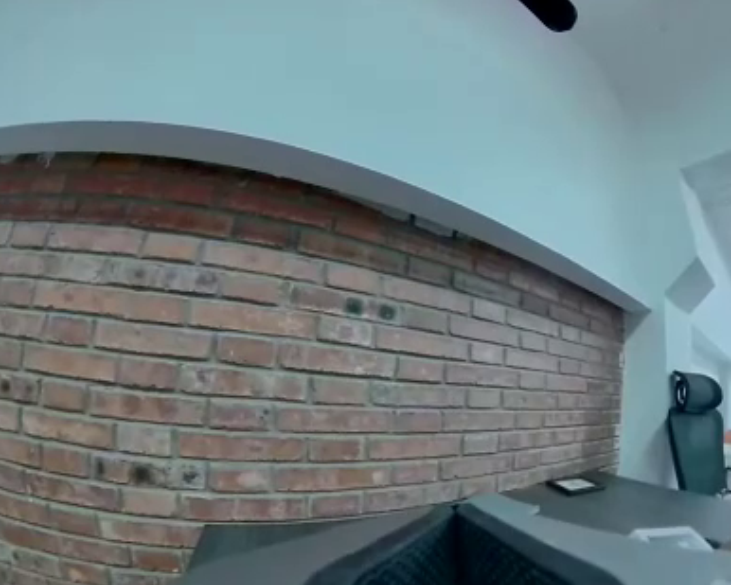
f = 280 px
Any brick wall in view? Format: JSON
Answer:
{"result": true}
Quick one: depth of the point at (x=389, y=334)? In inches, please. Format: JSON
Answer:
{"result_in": 23.4}
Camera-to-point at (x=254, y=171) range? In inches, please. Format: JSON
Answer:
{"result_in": 23.5}
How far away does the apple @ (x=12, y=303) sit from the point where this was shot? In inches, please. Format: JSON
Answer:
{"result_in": null}
